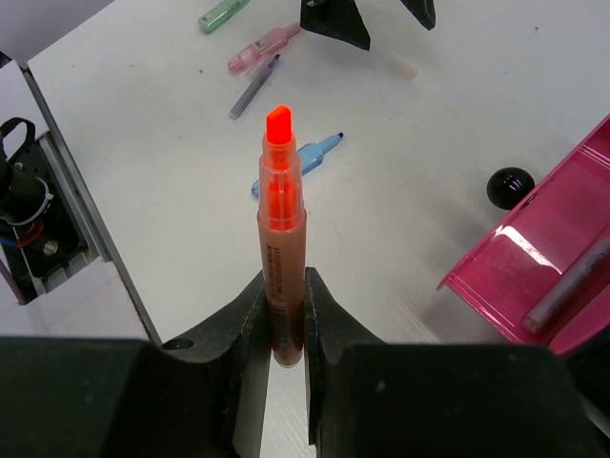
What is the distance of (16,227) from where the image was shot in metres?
0.451

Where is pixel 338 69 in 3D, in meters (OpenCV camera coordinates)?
(0.041, -0.201, 0.451)

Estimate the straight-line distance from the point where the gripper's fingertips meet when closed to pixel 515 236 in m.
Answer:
0.193

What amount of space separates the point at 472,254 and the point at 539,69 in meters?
0.287

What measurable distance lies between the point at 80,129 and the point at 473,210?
20.20 inches

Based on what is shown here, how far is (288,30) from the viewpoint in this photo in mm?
481

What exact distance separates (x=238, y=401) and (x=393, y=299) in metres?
0.295

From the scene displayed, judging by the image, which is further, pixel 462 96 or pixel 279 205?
pixel 462 96

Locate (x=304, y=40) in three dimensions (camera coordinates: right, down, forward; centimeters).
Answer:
(-0.1, -25.0, 47.9)

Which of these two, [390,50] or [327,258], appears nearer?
[327,258]

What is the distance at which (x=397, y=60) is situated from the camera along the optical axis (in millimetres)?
437

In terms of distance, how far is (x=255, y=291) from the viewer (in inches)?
4.51

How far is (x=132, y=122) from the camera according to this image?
49.5 centimetres

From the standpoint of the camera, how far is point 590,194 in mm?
265

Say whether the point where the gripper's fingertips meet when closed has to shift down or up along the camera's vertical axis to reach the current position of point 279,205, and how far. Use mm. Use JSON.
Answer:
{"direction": "up", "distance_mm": 22}

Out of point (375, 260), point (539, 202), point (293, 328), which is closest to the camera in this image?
point (293, 328)

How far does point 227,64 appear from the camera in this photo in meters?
0.495

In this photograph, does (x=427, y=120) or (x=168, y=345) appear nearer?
(x=168, y=345)

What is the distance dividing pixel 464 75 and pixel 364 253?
0.763 ft

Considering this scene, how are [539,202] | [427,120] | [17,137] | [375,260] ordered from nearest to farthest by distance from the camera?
[539,202]
[375,260]
[427,120]
[17,137]

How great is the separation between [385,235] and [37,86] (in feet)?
1.902

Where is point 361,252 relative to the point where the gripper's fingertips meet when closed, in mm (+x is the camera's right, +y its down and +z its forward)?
(62, 1, 217)

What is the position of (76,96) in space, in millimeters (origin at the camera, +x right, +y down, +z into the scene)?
(-333, -200, 538)

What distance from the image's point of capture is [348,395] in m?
0.039

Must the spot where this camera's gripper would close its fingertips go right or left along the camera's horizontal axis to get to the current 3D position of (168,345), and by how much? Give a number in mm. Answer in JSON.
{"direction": "left", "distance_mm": 21}

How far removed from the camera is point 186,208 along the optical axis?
1.406ft

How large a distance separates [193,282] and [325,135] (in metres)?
0.218
